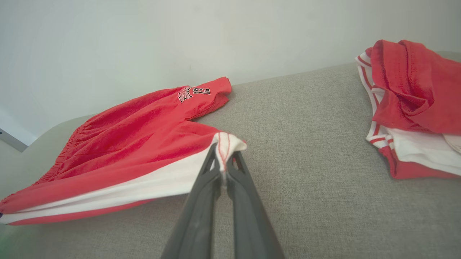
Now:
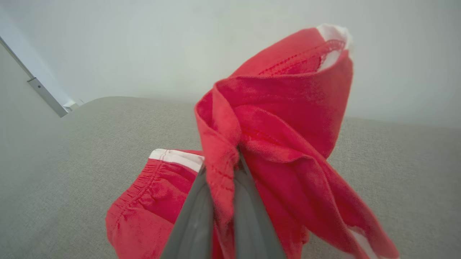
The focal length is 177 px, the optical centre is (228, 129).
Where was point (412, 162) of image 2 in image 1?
[297, 93]
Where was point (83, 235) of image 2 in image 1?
[37, 233]
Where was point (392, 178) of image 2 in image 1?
[278, 110]
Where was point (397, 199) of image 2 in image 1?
[279, 125]
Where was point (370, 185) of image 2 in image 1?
[259, 121]
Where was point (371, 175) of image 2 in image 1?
[261, 113]
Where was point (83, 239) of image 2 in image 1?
[38, 236]
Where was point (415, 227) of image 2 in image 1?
[291, 142]
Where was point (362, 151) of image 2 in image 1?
[257, 97]
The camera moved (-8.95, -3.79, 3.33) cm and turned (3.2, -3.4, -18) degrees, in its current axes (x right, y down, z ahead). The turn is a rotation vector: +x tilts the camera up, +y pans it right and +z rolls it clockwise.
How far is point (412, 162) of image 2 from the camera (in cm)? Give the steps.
In image 1: (297, 93)
Lens distortion: too large to triangulate
Estimated depth ≈ 17.6 cm
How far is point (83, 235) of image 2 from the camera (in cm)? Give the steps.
In image 1: (37, 233)
Lens distortion: too large to triangulate
Estimated depth ≈ 14.5 cm
